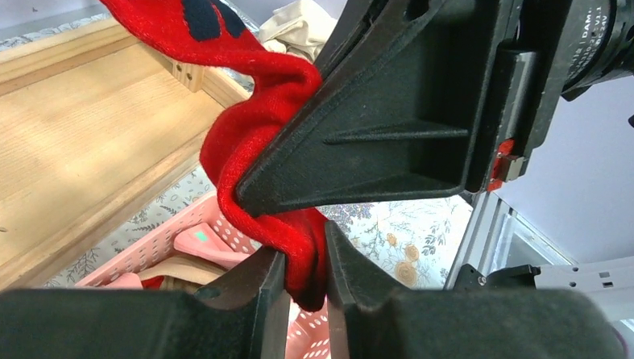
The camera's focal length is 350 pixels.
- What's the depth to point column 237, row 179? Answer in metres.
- approx. 0.112 m
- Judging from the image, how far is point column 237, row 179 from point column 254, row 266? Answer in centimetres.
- approx. 3.3 cm
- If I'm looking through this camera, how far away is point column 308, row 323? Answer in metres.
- approx. 0.406 m
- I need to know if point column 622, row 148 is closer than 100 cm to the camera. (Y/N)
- Y
